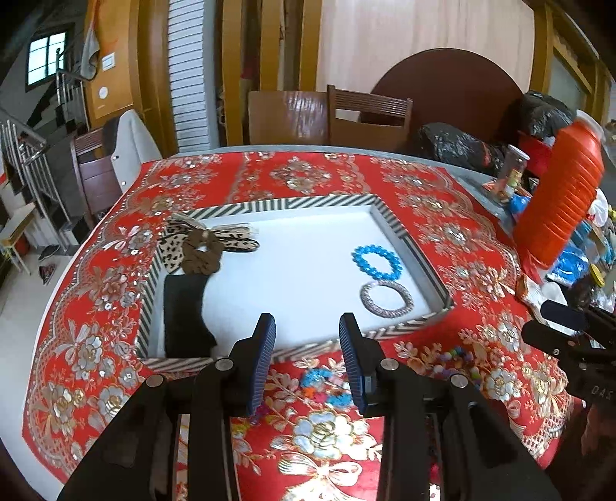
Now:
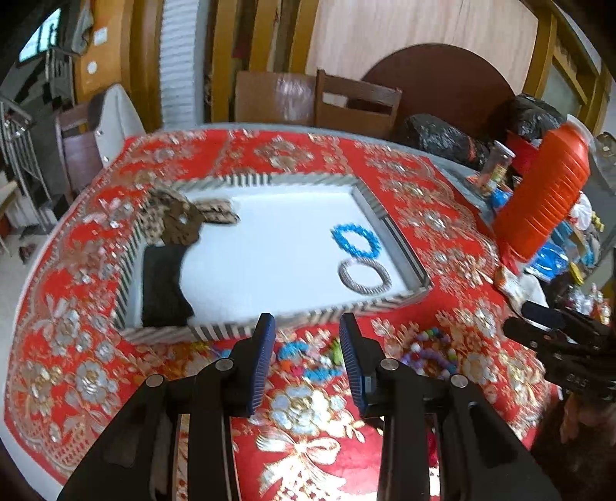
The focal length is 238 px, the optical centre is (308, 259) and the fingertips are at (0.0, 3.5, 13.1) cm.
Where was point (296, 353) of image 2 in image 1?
[319, 380]
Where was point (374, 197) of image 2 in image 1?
[392, 215]
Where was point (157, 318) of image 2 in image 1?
[180, 348]
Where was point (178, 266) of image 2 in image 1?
[200, 296]
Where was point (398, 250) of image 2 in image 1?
[419, 269]
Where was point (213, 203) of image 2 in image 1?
[231, 229]
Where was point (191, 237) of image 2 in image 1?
[211, 266]
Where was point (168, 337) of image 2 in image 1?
[192, 367]
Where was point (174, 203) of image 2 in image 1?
[192, 231]
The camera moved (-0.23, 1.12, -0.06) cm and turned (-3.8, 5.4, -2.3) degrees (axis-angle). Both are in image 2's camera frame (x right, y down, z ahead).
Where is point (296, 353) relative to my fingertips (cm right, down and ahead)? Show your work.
In image 1: (319, 380)
Lens distortion: small
Corrected for the turn = (319, 380) rotated by (3.8, -5.4, 2.3) degrees = (292, 361)
Parallax in y = 361 − 353 = 8 px, too small to triangulate
Depth by eye ≈ 20.8 cm
Right of the camera ≈ -1.1 cm
Down from the camera ≈ 8.8 cm
Offset = (right, down, depth) − fingertips = (-1.1, 8.8, 20.8) − (0.0, 3.5, 13.1) = (-1.1, 5.3, 7.7) cm
Between the fingers? no
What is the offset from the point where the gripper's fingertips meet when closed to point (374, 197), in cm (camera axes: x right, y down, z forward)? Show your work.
In image 1: (392, 215)
Lens distortion: small
Corrected for the turn = (392, 215) rotated by (3.8, -5.4, 2.3) degrees = (370, 203)
Parallax in y = 203 − 197 = 6 px, too small to triangulate
Depth by eye ≈ 33.9 cm
Right of the camera ≈ 9.8 cm
Down from the camera ≈ -9.2 cm
Offset = (right, down, depth) − fingertips = (9.8, -9.2, 33.9) − (0.0, 3.5, 13.1) = (9.8, -12.7, 20.8) cm
Between the fingers? no
